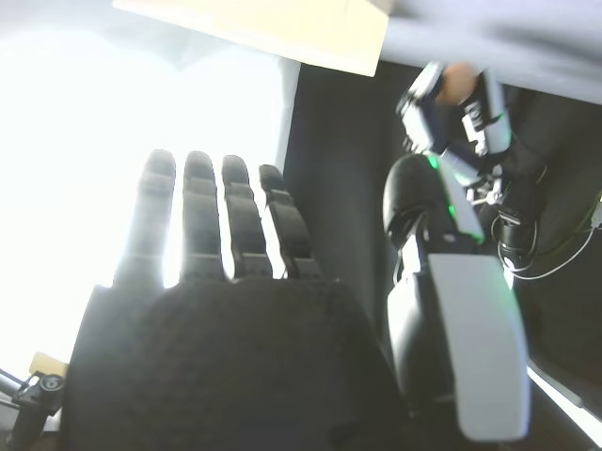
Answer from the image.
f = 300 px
Input: Is point 337,38 farther from the camera than point 328,103, or is it the other way around?
Output: point 328,103
Input: Determine the distance from point 294,24 to point 306,116. Use cm. Leave out the unit.
Output: 62.4
Input: what is distance of point 306,116 to the camera
Use cm. Leave out the unit.
Output: 82.8
Input: Depth of point 303,141 from the viewer (cm)? Leave out the unit.
Output: 83.6
Input: What is the direct line distance between point 307,103 and point 337,38 (cm)? Leave out the unit.
Output: 60.6
Input: ok so point 294,24 and point 367,58, which one is further away from the camera in this shot
Output: point 367,58
